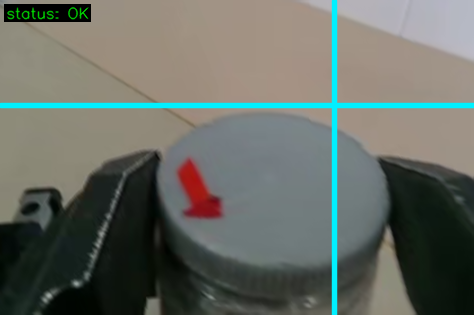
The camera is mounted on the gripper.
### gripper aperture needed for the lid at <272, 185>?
About 4.1 centimeters

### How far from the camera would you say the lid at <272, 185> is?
About 8.5 centimeters

